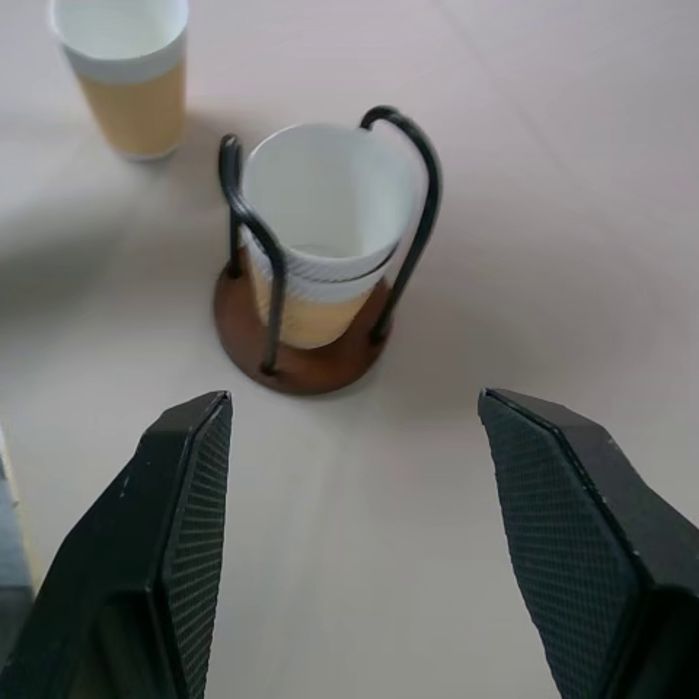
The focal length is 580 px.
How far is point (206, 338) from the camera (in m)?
0.328
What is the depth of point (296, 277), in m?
0.240
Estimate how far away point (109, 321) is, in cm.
32.6
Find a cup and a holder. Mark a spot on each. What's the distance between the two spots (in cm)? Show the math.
Cup: at (334, 190), depth ≈ 28.0 cm
Holder: at (324, 370), depth ≈ 31.4 cm
Gap in the image plane ≈ 9.0 cm
Depth gap = 31.4 - 28.0 = 3.4 cm
Total distance = √(gap in the image plane² + depth gap²) = √(9.0² + 3.4²) = 9.6 cm
